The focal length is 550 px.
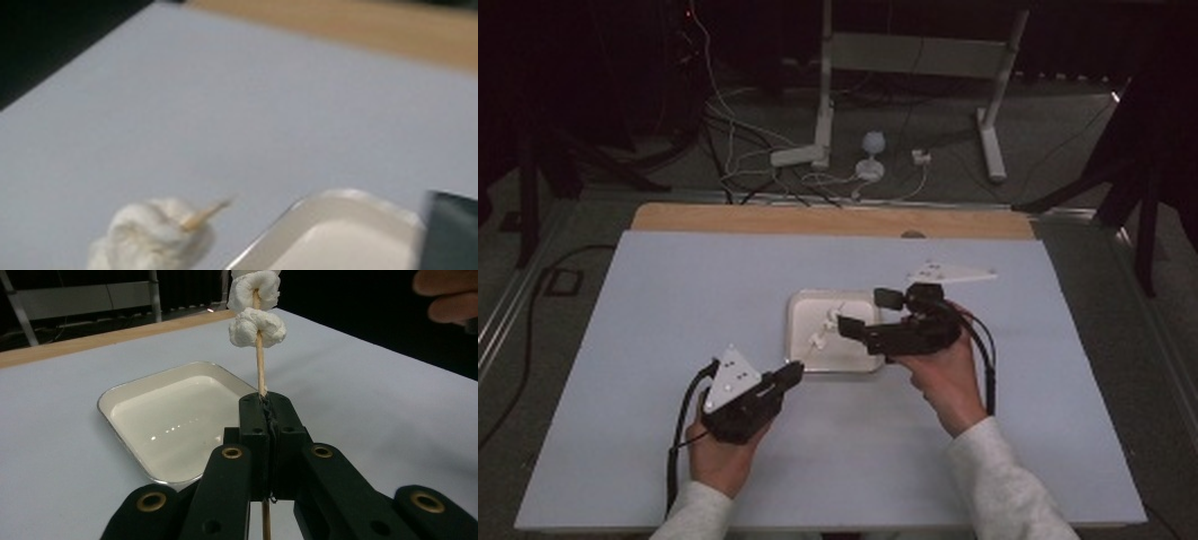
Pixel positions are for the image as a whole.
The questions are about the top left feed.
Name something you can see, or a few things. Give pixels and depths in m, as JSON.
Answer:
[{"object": "marshmallows", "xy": [133, 254], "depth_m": 0.133}]

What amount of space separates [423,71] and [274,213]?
6.36 inches

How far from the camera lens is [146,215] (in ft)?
0.438

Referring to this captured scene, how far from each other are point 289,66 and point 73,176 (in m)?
0.192

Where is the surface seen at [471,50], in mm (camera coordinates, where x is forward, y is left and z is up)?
(455, -171, 61)

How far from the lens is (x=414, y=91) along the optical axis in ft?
1.319

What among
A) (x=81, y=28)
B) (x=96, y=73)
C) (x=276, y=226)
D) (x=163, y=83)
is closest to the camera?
(x=276, y=226)

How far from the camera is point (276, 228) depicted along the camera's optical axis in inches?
12.04

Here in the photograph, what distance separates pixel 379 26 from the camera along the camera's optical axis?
1.673 ft

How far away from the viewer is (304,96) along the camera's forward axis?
1.389ft

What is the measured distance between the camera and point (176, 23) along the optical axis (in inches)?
21.90

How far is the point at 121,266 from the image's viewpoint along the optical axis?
13.3cm

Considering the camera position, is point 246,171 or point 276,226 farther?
point 246,171

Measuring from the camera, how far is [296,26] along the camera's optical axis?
534 mm

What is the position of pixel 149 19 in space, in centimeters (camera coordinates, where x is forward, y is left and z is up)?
(57.6, 9.6, 12.1)

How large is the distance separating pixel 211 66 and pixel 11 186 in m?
0.197

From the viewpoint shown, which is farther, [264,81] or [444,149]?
[264,81]

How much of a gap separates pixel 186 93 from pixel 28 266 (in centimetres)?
19.3
